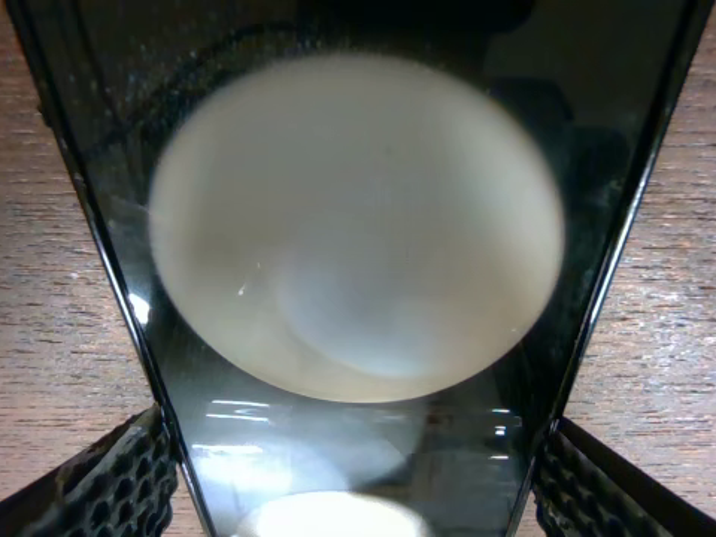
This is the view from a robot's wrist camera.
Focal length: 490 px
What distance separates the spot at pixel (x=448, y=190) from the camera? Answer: 63 mm
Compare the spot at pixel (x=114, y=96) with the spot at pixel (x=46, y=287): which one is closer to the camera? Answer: The spot at pixel (x=114, y=96)
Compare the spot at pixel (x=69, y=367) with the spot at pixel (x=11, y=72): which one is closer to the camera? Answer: The spot at pixel (x=11, y=72)
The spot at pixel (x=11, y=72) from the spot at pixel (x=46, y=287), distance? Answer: 38 mm
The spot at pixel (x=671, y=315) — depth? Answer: 81 mm
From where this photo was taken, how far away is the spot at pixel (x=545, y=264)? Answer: 69 mm
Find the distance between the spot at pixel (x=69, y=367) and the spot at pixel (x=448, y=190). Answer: 83 mm
